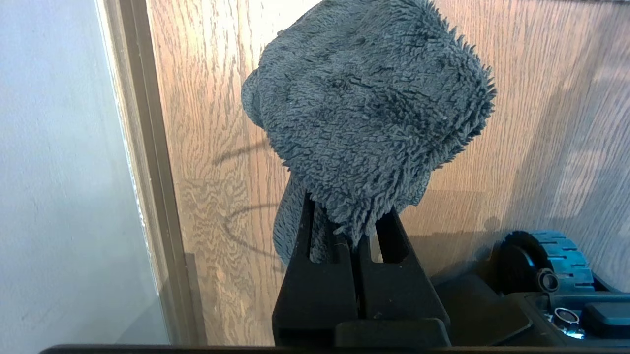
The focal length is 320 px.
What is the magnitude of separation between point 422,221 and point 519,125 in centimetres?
20.4

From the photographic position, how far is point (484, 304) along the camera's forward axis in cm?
41.3

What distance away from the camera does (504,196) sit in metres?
0.519

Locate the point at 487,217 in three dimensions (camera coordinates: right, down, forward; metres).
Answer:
(0.288, 0.057, 0.535)

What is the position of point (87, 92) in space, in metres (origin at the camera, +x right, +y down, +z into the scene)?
(-0.236, -0.095, 0.333)

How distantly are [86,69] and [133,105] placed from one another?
0.071 m

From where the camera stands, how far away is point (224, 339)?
650 mm

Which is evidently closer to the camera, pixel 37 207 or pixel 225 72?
pixel 37 207

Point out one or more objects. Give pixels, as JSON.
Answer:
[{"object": "cloth", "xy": [369, 113]}]

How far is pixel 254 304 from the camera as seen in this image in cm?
61.1

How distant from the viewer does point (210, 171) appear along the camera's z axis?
501mm

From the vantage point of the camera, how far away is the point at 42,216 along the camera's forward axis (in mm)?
287

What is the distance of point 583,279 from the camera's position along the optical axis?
424mm

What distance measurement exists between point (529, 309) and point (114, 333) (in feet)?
1.641

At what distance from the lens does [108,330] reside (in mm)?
394

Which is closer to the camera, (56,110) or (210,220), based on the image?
(56,110)

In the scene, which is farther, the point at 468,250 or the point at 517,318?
the point at 468,250

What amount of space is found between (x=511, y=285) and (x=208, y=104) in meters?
0.525
